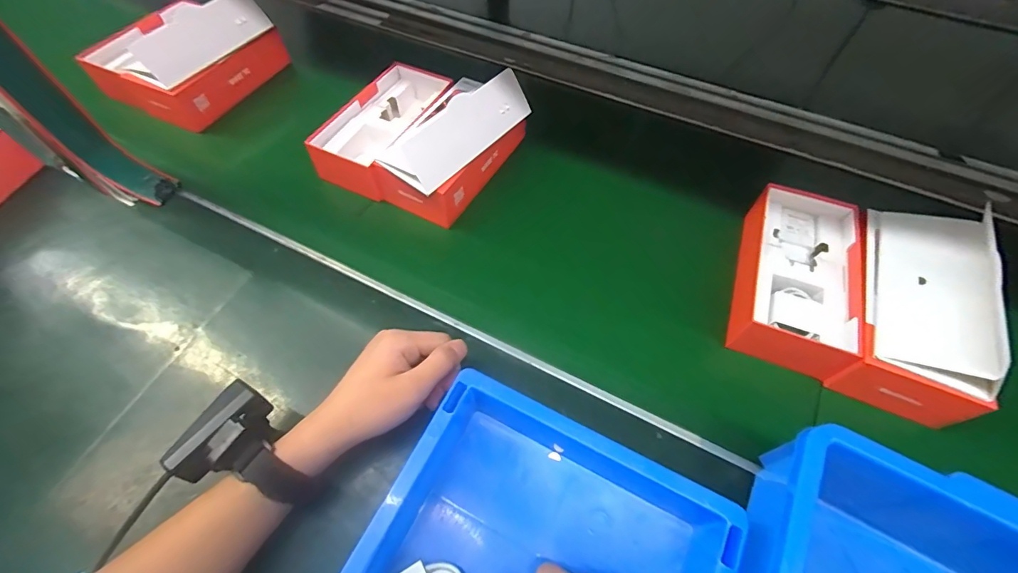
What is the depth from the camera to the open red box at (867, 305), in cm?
40.3
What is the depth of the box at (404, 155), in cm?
50.5
